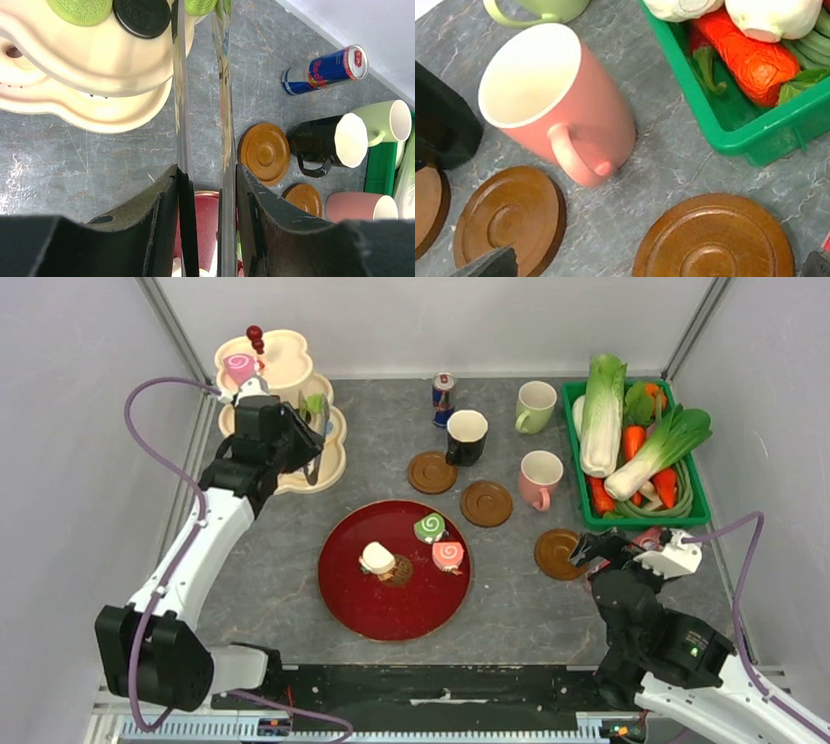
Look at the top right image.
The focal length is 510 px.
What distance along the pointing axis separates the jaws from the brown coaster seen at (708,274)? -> roughly 3.6 inches
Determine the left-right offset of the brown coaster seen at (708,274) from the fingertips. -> 1.3 inches right
